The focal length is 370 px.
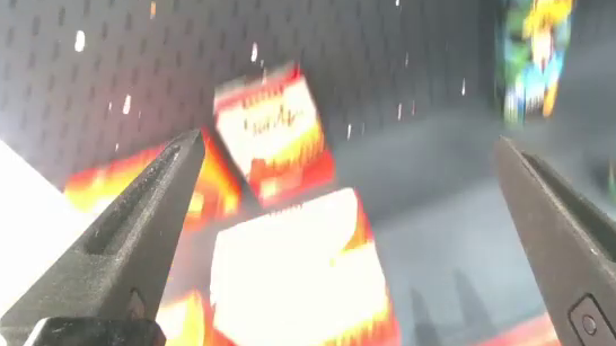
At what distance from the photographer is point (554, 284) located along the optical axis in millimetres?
88

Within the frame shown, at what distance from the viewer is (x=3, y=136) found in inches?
15.59

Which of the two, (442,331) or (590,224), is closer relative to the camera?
(590,224)

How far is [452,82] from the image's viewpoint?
492 mm

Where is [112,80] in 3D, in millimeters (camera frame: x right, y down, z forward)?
(-203, -97, 388)

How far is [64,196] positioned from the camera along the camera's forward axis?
1.495ft

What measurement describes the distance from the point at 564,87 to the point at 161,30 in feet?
1.612

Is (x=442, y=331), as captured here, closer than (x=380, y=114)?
Yes

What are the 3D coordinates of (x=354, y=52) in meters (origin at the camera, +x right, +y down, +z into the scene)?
(0.056, -0.142, 0.432)

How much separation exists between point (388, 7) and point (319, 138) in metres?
0.166

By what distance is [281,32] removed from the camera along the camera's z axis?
39.7 cm

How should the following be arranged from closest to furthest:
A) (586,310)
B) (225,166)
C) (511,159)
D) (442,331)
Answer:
(586,310) → (511,159) → (442,331) → (225,166)

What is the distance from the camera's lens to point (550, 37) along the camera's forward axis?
377 mm

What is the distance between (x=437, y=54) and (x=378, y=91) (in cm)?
8.6

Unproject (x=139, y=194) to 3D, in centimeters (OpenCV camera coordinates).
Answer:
(-4.1, 0.5, 9.1)

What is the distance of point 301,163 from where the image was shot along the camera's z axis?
44.1cm

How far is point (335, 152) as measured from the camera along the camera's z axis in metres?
0.497

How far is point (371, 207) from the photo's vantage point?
15.91 inches

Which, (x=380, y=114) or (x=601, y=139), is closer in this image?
(x=601, y=139)

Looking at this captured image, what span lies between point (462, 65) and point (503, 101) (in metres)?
0.075

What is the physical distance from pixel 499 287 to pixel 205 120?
13.73 inches

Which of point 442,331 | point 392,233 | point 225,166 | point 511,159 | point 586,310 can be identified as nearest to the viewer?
point 586,310

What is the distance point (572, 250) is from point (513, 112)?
417 mm
